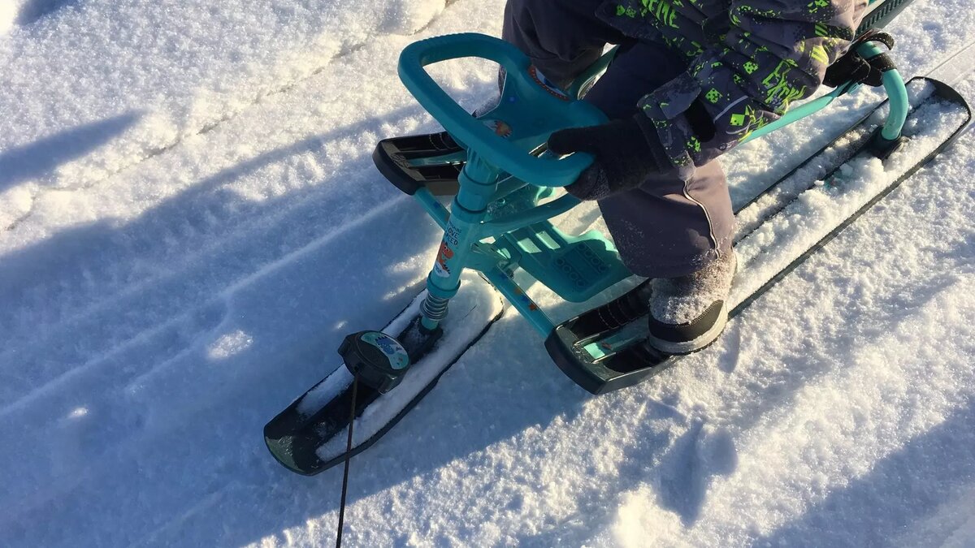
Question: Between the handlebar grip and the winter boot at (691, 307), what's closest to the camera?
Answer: handlebar grip

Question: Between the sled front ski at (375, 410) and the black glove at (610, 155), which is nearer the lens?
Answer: black glove

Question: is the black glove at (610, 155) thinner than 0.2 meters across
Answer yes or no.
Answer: Yes

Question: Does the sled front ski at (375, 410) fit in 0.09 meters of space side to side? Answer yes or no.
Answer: No

